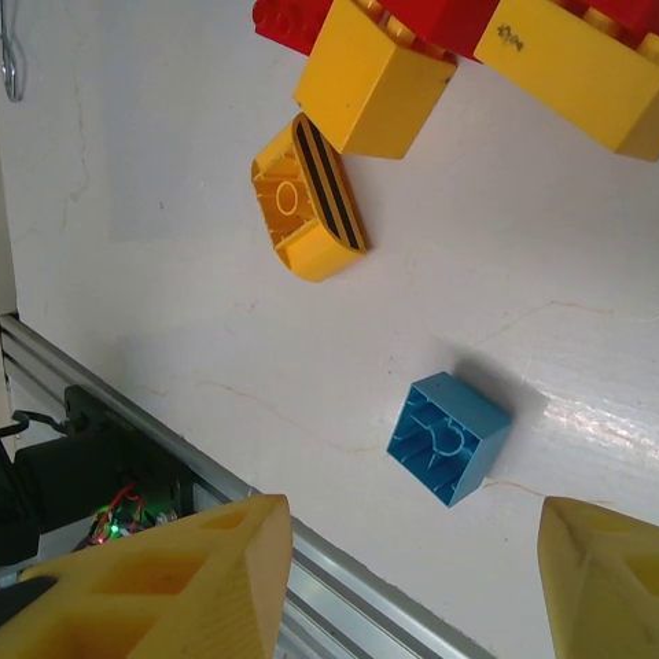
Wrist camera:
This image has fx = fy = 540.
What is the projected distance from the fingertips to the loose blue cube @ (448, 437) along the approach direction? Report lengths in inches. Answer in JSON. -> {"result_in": 3.4}
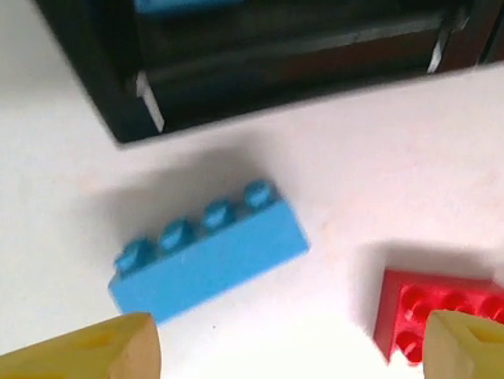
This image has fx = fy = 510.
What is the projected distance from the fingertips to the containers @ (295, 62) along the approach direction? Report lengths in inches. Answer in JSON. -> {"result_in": 3.0}
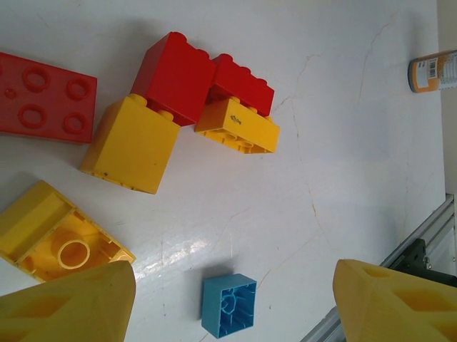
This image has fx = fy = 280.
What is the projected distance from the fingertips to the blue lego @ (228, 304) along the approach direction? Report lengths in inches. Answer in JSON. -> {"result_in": 2.7}
